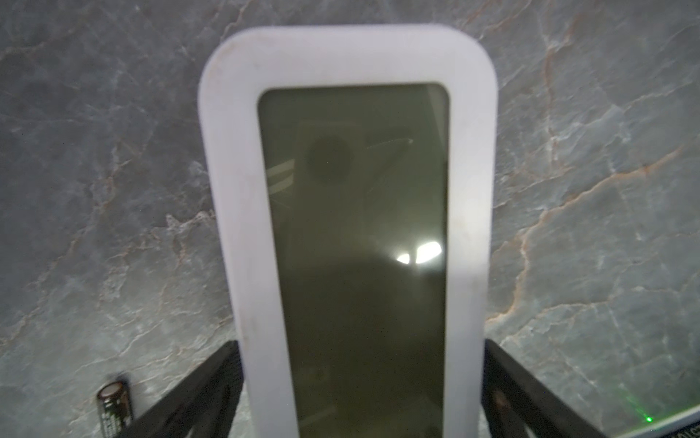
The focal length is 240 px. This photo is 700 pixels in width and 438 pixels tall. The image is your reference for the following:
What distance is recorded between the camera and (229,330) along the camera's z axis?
11.9cm

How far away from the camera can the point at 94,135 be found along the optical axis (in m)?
0.100

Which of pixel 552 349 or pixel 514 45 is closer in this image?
pixel 514 45

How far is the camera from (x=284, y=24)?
0.311ft

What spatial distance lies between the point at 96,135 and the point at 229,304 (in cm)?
8.5

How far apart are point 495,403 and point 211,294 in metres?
0.121

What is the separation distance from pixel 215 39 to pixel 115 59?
39mm

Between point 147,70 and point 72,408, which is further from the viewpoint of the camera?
point 72,408

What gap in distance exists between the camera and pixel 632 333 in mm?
131

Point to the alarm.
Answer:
[352,227]

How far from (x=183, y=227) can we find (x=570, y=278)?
0.609ft

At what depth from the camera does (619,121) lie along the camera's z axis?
0.355ft

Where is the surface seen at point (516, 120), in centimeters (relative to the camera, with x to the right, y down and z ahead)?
(7.1, -3.9, 10.6)

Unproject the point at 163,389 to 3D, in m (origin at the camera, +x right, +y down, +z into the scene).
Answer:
(-0.096, 0.082, 0.125)

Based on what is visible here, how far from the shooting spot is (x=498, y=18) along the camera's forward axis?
0.321ft

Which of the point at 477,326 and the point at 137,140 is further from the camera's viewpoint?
the point at 137,140

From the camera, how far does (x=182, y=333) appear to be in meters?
0.119

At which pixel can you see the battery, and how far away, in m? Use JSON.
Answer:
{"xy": [113, 406], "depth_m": 0.117}

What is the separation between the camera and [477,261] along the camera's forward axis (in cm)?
7.4
